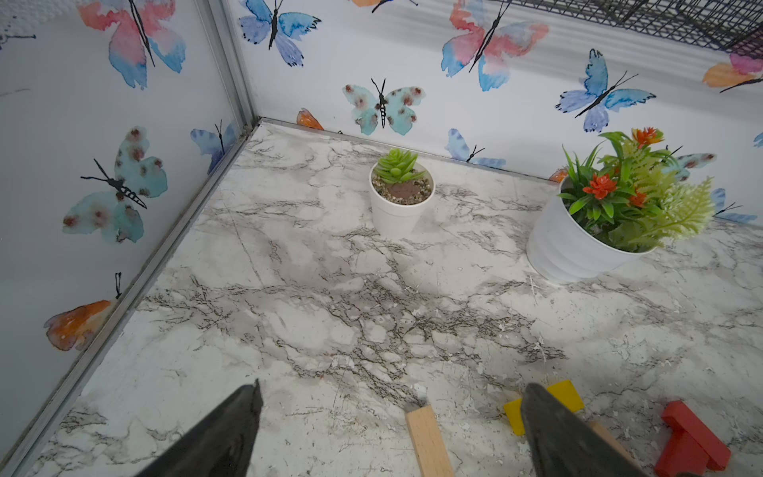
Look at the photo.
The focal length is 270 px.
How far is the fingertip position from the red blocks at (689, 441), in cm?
44.8 centimeters
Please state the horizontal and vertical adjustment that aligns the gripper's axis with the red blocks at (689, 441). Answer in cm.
right: 35.6 centimeters and down: 24.5 centimeters
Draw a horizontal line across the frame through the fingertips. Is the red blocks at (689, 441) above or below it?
below
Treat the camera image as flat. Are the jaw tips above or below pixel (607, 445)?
above
